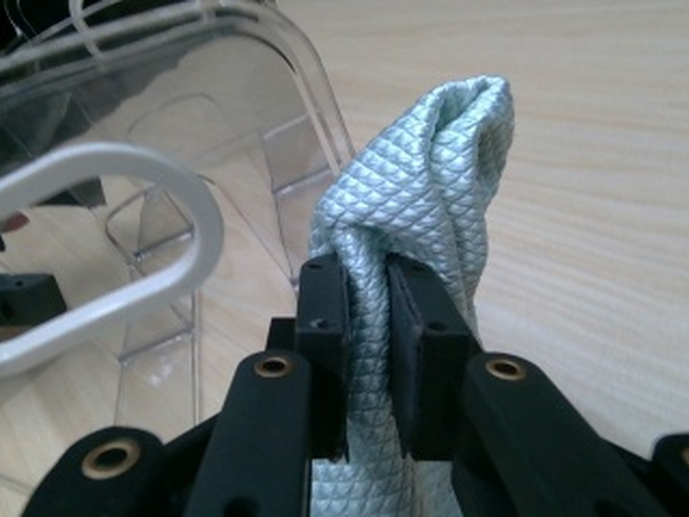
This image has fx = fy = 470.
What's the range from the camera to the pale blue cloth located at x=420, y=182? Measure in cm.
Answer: About 9.1 centimetres.
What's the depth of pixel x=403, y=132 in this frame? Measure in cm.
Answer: About 9.5 centimetres.
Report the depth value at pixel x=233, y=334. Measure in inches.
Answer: About 8.9 inches.
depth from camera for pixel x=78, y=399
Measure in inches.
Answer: About 9.0 inches.
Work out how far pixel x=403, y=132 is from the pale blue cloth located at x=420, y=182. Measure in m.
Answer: About 0.011 metres.
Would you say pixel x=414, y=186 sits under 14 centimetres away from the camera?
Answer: Yep.
